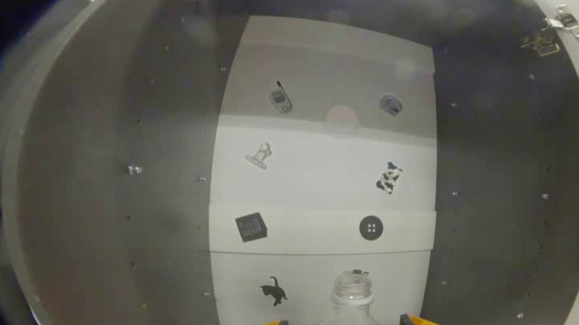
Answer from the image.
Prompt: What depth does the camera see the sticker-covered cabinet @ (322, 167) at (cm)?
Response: Approx. 37.2 cm.

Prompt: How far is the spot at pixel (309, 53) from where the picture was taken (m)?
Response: Approx. 0.412 m.

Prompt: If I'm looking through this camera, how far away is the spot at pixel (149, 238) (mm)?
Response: Approx. 178 mm.

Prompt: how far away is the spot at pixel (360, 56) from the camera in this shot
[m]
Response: Approx. 0.419 m.

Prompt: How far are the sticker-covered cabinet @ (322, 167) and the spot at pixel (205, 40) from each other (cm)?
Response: Approx. 25.8 cm.

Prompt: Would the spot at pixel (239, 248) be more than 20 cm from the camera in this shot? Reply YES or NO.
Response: YES.

